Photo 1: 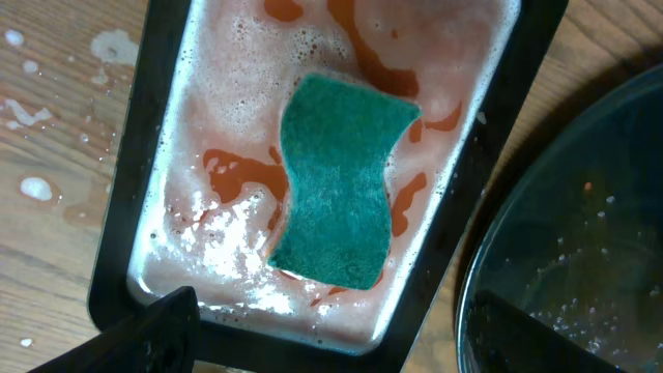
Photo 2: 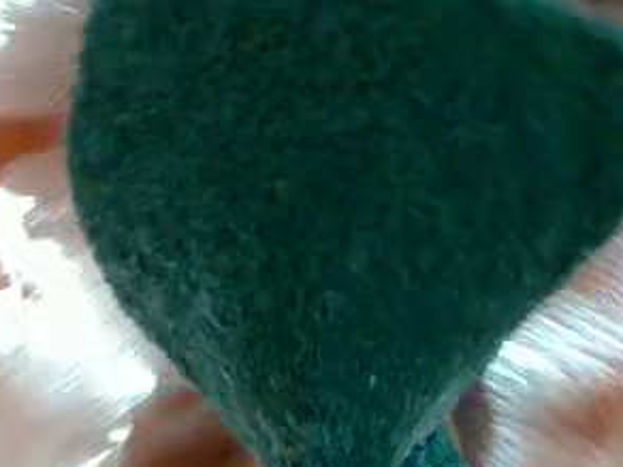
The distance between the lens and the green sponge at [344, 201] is 2.9 inches.
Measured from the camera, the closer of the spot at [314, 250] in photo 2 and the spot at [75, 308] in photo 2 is the spot at [314, 250] in photo 2.
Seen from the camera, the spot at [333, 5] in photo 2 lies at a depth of 2.9 inches.
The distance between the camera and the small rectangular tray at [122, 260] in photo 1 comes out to 8.0 inches.
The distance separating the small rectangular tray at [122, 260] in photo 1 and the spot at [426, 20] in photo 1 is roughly 9.0 inches.
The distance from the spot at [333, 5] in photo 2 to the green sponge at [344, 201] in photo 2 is 0.8 inches.
